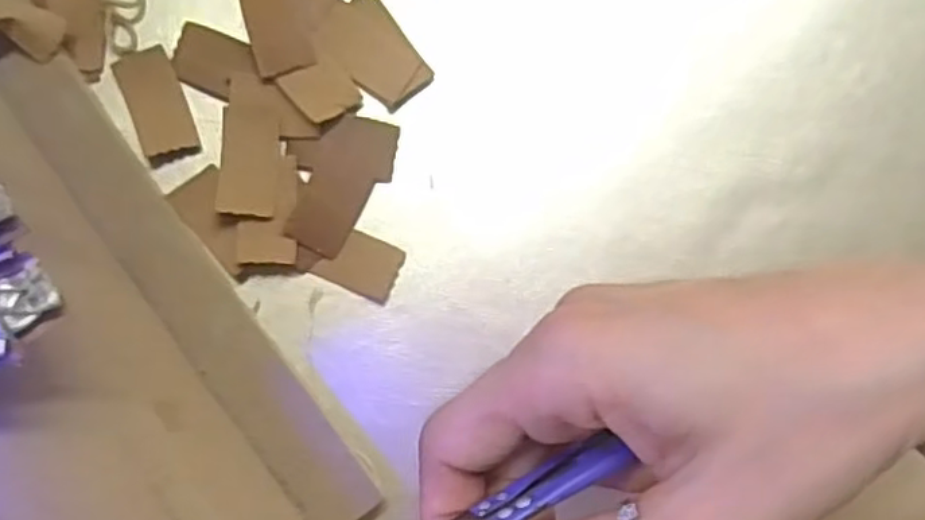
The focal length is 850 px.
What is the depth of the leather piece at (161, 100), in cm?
28.6
